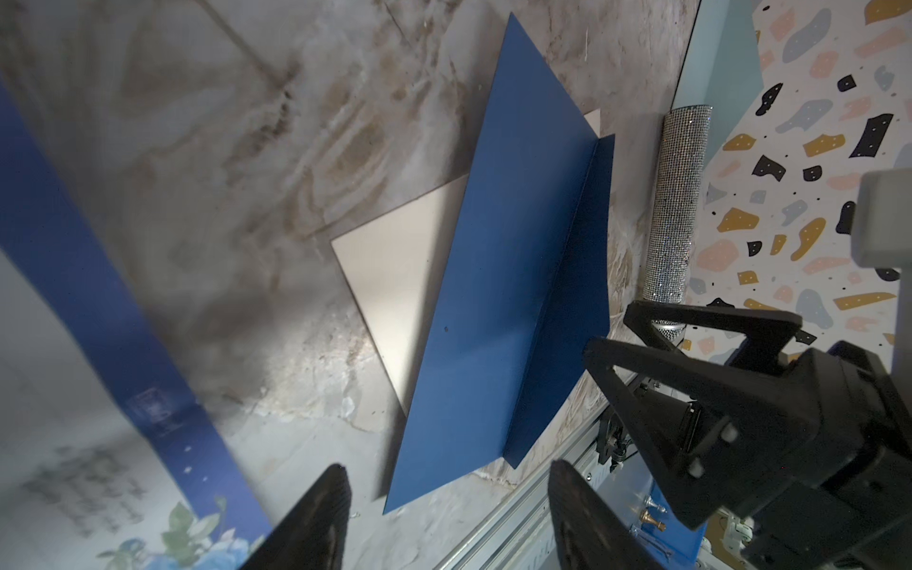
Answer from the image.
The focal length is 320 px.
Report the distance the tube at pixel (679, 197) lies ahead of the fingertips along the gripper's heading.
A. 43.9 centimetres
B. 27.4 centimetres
B.
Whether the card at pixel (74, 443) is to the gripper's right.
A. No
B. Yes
A.
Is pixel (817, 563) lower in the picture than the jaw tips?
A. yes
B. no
A.
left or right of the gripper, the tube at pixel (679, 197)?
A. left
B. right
B.
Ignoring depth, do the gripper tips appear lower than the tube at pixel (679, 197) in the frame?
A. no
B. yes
B.
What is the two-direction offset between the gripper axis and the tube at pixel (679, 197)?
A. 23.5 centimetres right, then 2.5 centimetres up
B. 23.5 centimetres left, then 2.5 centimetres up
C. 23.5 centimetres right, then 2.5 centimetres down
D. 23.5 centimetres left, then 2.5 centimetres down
A.
